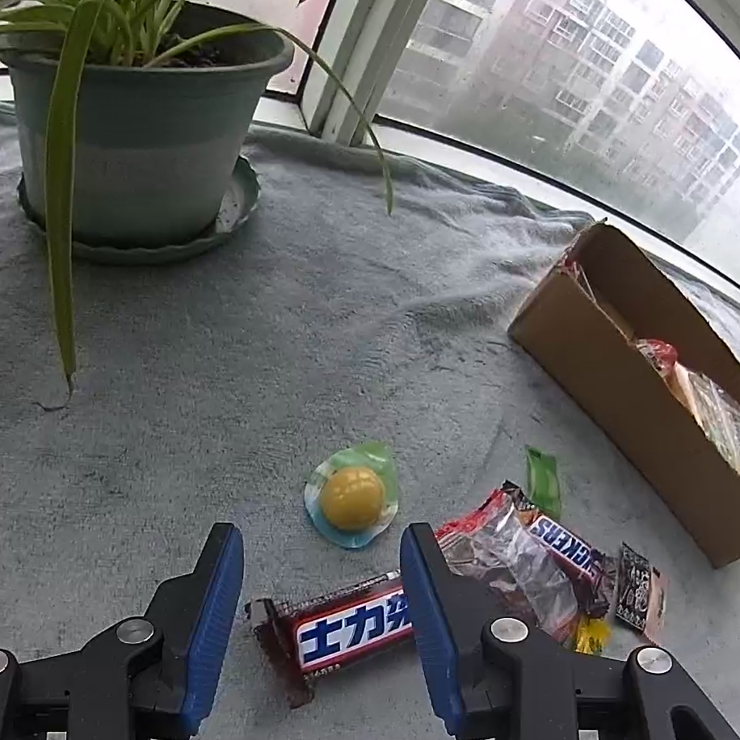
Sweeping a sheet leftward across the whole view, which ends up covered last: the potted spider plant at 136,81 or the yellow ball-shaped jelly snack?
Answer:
The potted spider plant
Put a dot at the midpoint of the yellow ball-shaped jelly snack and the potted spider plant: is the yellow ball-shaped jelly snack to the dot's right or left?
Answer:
Right
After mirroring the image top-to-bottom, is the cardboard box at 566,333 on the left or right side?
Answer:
Right
